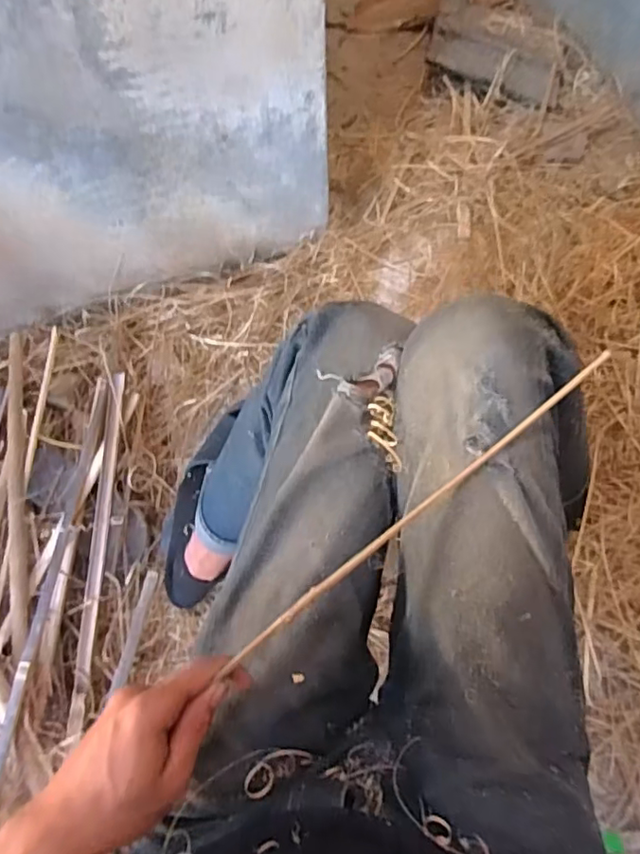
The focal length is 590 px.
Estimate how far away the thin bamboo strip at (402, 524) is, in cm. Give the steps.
Edge pixels: (217, 676), (611, 351)
Physical size ≈ 34.9 cm
Size in the image = sqrt((611 - 217)^2 + (676 - 351)^2) = 511 px
Depth = focal length * physical size / size in the image = 590 * 34.9 / 511 = 40.3 cm
